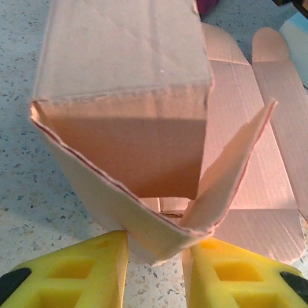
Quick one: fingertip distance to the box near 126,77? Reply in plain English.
Looks like 6.4 cm.

